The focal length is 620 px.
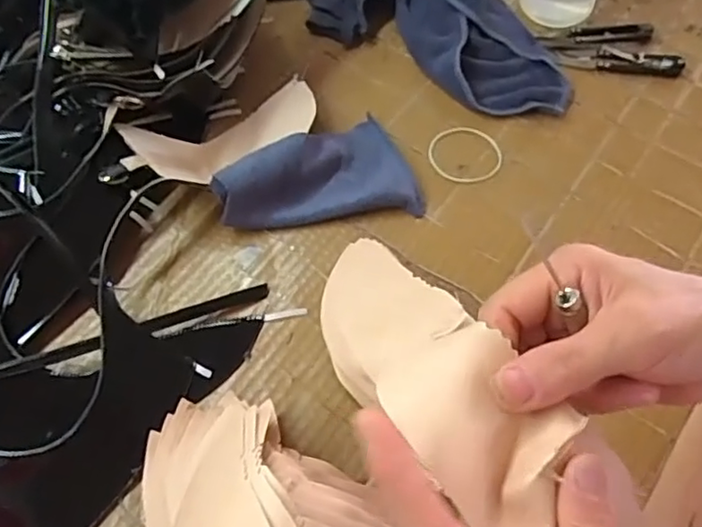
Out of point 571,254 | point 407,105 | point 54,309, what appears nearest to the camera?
point 571,254

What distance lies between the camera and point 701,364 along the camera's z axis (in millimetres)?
240

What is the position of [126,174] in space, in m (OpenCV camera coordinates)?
(-0.154, -0.061, 0.427)

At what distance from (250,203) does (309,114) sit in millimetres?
88

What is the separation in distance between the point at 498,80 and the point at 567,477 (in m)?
0.372

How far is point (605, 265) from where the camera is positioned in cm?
25.9

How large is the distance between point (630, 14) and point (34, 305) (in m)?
0.540

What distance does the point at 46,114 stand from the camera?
429mm

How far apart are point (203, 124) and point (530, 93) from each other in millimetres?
267

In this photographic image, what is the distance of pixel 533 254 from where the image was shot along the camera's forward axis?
43.8 cm

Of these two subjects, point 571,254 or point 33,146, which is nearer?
point 571,254

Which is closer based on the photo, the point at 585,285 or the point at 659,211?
the point at 585,285

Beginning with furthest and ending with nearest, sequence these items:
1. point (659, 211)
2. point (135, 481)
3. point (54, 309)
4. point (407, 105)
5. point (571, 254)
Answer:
point (407, 105), point (659, 211), point (54, 309), point (135, 481), point (571, 254)

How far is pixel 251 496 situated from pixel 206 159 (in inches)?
11.08

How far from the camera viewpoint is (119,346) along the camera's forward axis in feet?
1.301

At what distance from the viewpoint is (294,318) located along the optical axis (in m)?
0.421

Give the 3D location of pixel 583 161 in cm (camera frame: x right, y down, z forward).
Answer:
(17.9, -7.8, 47.9)

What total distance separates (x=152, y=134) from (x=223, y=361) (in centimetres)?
18.4

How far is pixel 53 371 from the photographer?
1.301 ft

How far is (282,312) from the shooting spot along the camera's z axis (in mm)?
424

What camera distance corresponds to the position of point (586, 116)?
50.2cm

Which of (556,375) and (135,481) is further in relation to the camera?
(135,481)

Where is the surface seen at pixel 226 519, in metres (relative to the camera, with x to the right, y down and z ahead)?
(-0.056, 0.114, 0.279)
